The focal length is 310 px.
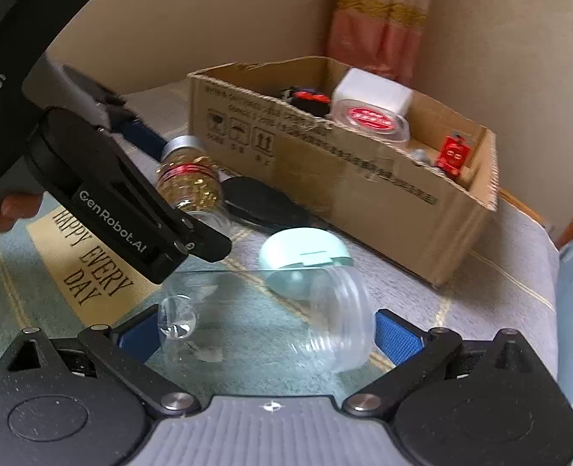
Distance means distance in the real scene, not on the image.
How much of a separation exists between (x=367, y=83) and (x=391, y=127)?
12.7 cm

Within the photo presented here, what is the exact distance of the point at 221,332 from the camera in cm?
15.9

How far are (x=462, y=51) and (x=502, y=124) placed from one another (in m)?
0.265

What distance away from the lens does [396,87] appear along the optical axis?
13.63 inches

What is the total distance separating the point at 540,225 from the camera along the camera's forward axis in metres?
0.334

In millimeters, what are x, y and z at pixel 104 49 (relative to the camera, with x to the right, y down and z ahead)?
(-259, -268, 346)

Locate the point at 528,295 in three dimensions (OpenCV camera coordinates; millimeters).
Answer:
(230, 58, 232)

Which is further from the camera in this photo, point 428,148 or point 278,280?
point 428,148

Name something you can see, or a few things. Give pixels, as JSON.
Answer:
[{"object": "empty clear jar", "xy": [265, 318]}]

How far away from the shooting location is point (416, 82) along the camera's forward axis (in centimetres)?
92.3

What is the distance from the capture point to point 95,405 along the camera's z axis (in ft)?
0.156

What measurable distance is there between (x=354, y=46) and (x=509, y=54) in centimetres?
52.6

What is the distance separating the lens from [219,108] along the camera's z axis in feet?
0.774

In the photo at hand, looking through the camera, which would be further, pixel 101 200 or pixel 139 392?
pixel 101 200

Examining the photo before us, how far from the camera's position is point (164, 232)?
0.392 feet

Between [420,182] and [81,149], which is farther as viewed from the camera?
[420,182]

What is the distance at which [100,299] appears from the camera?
16.1cm

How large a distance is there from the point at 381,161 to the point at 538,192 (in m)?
1.026
